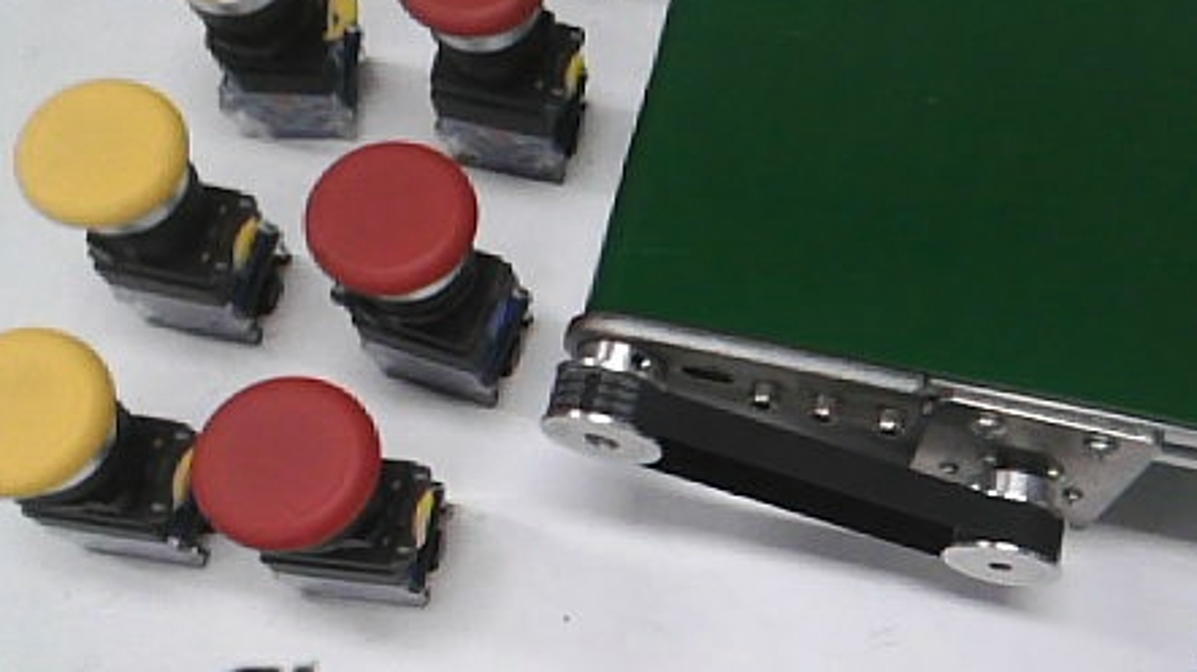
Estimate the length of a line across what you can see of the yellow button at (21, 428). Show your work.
Physical size ≈ 3.7 cm
Edges: (21, 329), (21, 497)
Apparent size = 497 − 329 = 168 px
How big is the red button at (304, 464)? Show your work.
Physical size ≈ 3.8 cm
Edges: (193, 464), (380, 464)
Apparent size = 380 − 193 = 187 px
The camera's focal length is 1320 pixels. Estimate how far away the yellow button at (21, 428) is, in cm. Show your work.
Depth = focal length × physical size ÷ apparent size = 1320 × 3.7 ÷ 168 = 29.1 cm
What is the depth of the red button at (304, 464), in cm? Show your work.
Depth = focal length × physical size ÷ apparent size = 1320 × 3.8 ÷ 187 = 26.8 cm
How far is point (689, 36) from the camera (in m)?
0.317
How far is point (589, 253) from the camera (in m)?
0.373
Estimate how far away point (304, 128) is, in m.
0.379
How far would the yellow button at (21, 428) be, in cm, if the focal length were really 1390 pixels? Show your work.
Depth = focal length × physical size ÷ apparent size = 1390 × 3.7 ÷ 168 = 30.6 cm
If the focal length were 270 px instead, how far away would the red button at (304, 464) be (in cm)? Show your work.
Depth = focal length × physical size ÷ apparent size = 270 × 3.8 ÷ 187 = 5.5 cm
